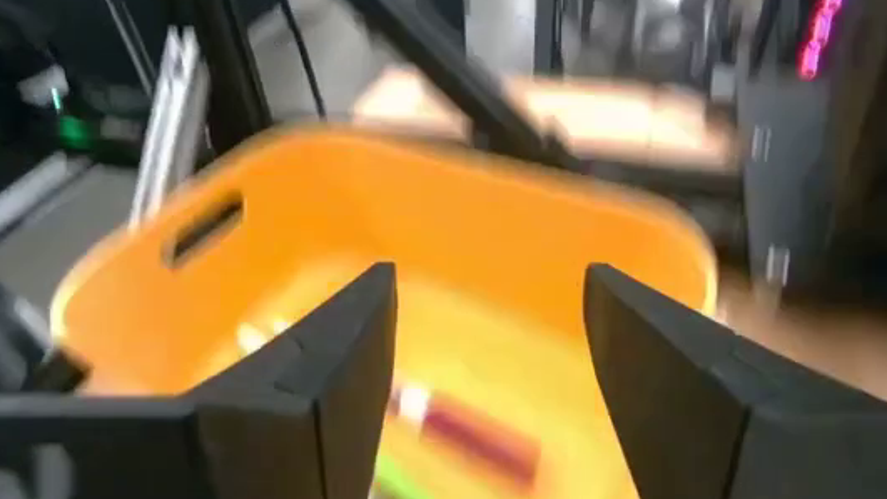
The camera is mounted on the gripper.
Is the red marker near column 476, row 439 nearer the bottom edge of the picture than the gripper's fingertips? yes
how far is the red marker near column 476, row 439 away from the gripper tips approximately 0.125 meters
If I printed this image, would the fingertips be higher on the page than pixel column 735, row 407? yes
